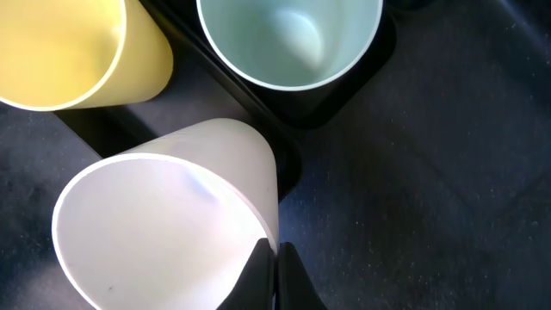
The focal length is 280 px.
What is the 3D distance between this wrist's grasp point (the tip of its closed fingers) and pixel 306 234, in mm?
111

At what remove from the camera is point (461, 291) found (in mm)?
209

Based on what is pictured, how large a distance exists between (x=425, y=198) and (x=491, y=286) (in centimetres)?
8.6

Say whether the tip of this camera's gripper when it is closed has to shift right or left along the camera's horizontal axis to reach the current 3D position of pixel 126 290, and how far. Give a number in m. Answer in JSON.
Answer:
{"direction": "left", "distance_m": 0.055}

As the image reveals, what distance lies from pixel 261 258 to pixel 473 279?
0.206 meters

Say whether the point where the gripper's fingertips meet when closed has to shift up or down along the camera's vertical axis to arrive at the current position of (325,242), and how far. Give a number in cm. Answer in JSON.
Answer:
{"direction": "down", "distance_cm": 3.1}

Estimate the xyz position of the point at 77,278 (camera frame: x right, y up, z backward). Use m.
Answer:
(-0.066, -0.041, -0.095)

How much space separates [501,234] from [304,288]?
210 mm

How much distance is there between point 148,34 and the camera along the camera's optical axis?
0.433 ft

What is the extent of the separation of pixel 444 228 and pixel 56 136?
0.287m

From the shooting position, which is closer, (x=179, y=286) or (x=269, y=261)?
(x=269, y=261)

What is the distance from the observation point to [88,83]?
0.171m

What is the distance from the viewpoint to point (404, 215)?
0.203 meters

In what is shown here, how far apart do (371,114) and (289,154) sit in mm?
63

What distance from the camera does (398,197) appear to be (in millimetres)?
201

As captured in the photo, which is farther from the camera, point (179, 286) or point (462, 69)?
point (462, 69)

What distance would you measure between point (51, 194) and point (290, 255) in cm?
20.4

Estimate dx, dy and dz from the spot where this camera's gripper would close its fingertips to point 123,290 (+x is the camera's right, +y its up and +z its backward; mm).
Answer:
(-56, -19, -5)

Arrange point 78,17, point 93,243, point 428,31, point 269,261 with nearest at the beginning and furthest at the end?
point 269,261
point 93,243
point 78,17
point 428,31

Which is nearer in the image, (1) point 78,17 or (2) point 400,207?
(1) point 78,17

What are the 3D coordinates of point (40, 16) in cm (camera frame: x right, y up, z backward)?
(-11.6, 7.0, -13.8)

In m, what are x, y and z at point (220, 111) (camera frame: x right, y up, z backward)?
(-0.037, 0.032, -0.194)

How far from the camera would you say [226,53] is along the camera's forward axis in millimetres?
120

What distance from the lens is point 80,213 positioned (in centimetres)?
9.7

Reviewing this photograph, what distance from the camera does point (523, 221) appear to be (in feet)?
0.664

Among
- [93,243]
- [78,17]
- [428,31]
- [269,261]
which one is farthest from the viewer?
[428,31]

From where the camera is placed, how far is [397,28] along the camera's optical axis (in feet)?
0.615
